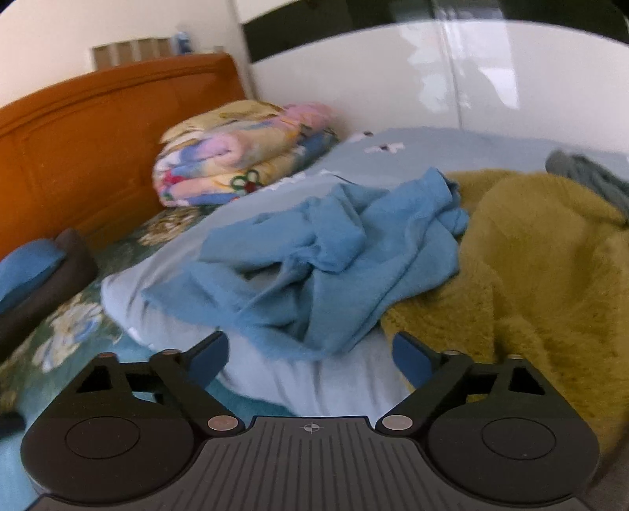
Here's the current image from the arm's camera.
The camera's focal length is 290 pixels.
(1) Camera-to-spot at column 400, row 159 range?
[A] 26.4 inches
[B] 134.8 inches
[C] 78.3 inches
[D] 45.4 inches
Solution: A
(2) If I'm looking through this camera, how far away is the mustard-yellow fleece garment at column 531, row 275?
[A] 7.2 inches
[B] 4.8 inches
[C] 10.8 inches
Solution: A
(3) Which one is farther, camera-wise: the spot at column 78, row 291 or the blue garment at column 334, row 256?
[A] the spot at column 78, row 291
[B] the blue garment at column 334, row 256
Solution: A
(4) Quick one: the spot at column 100, row 85 nearer the lens than the spot at column 200, row 52?
[A] Yes
[B] No
Solution: A
(5) How far does the spot at column 164, row 56 lie from the point of view of this shot?
[A] 22.3 inches
[B] 36.7 inches
Solution: B
(6) Looking at this photo, what's the depth of the spot at column 112, row 77?
[A] 26.7 inches
[B] 37.6 inches
Solution: A
(7) What's the range from the camera to the spot at column 556, row 344?
[A] 2.2 inches
[B] 3.1 inches
[C] 4.6 inches
[D] 6.6 inches
Solution: C
(8) If I drew a straight line from the blue garment at column 334, row 256 to the mustard-yellow fleece garment at column 531, row 275, how long would it be?
[A] 11.7 inches
[B] 6.3 inches
Solution: B
